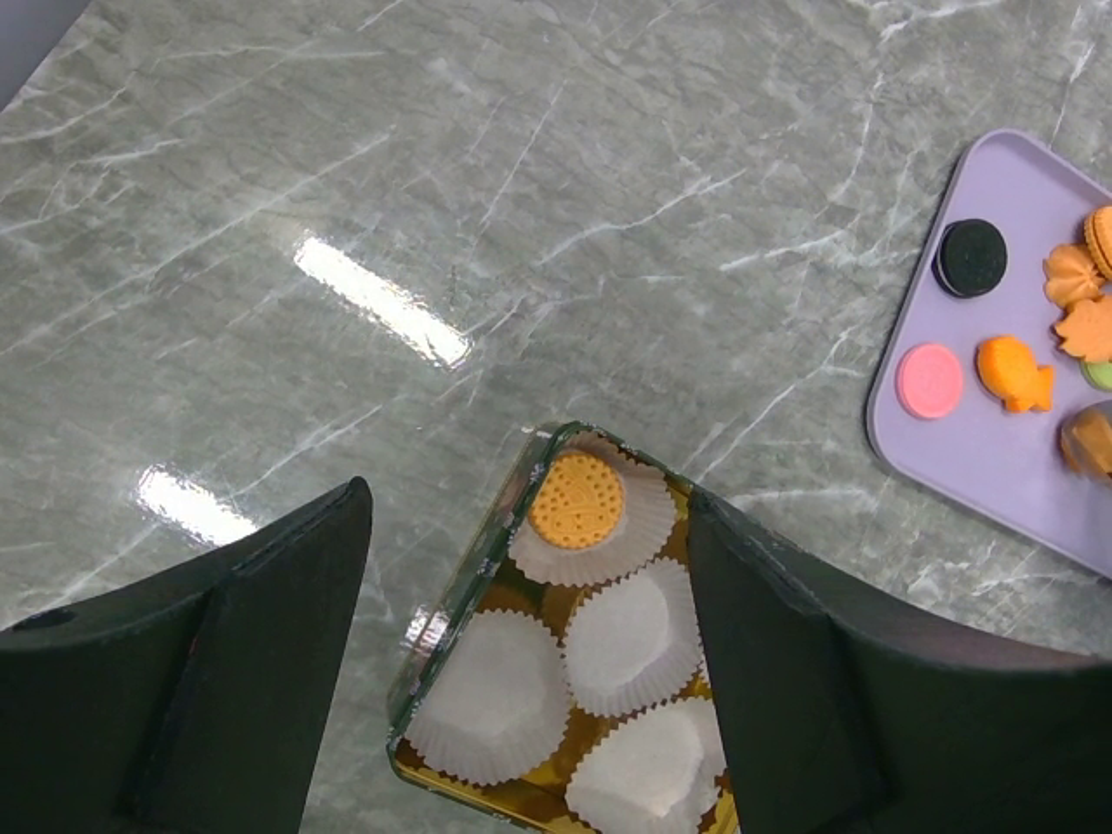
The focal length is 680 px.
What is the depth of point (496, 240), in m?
0.341
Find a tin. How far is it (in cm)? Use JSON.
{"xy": [454, 626], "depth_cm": 29.4}
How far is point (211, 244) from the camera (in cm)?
30.9
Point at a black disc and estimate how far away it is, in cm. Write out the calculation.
Pixel: (970, 259)
Edges: (969, 219), (969, 297)
Size in the image = 297 − 219 = 78 px
True size ≈ 4.6 cm
Distance = focal length × true size / size in the image = 680 × 4.6 / 78 = 40.1 cm
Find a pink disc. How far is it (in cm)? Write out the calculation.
Pixel: (930, 381)
Edges: (929, 344), (929, 419)
Size in the image = 419 − 344 = 75 px
True size ≈ 4.4 cm
Distance = focal length × true size / size in the image = 680 × 4.4 / 75 = 39.9 cm
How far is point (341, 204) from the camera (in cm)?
32.2
